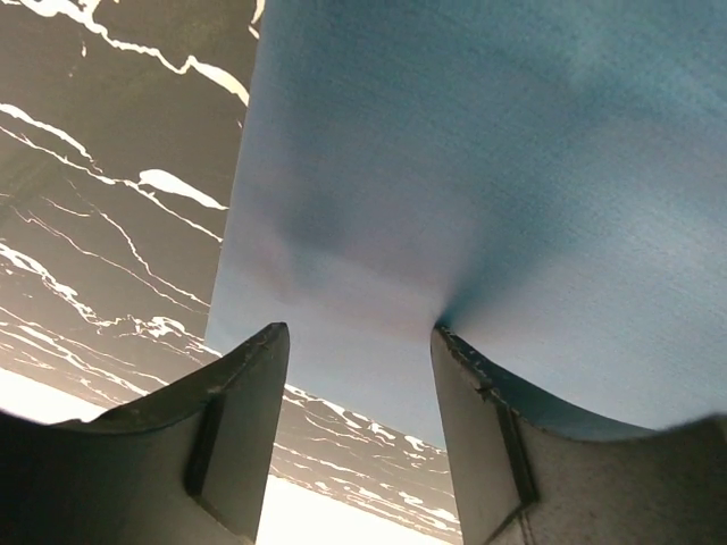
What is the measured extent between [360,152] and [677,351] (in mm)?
103

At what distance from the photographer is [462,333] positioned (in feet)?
0.475

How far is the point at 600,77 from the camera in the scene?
74 millimetres

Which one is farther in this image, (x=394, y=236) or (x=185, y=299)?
(x=185, y=299)

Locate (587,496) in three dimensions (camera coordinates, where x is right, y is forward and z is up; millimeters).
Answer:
(27, 53, -27)

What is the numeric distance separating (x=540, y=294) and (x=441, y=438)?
12.8cm

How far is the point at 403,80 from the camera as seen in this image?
0.276 ft

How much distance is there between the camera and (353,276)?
0.452 ft

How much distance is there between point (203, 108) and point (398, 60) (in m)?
0.050

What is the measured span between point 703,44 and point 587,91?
0.016 meters

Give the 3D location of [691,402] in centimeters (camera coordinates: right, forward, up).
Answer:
(10.3, 13.8, -4.0)

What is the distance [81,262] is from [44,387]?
0.295 m

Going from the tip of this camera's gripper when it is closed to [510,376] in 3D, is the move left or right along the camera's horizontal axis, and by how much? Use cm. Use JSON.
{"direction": "right", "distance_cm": 3.4}

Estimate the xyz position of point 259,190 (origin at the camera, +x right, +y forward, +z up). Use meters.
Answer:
(-0.029, 0.120, 0.024)

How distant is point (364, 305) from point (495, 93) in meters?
0.085

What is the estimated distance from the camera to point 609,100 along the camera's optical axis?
7.6cm

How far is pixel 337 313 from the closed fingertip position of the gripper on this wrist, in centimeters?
1.3

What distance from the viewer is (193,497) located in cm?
6.9

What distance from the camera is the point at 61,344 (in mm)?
284

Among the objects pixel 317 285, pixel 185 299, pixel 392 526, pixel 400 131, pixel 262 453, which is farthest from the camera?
pixel 392 526

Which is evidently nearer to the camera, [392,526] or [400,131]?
[400,131]

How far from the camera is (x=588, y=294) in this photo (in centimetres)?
11.5

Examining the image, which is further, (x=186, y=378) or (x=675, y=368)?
(x=675, y=368)

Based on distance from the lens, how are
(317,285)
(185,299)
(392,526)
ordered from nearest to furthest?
(317,285) < (185,299) < (392,526)

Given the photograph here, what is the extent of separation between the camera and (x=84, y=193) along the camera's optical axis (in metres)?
0.146

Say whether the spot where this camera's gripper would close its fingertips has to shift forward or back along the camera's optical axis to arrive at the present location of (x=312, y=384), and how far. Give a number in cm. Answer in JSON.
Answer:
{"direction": "forward", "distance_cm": 6.6}

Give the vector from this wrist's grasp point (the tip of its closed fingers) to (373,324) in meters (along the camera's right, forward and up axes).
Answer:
(0.005, 0.007, 0.003)
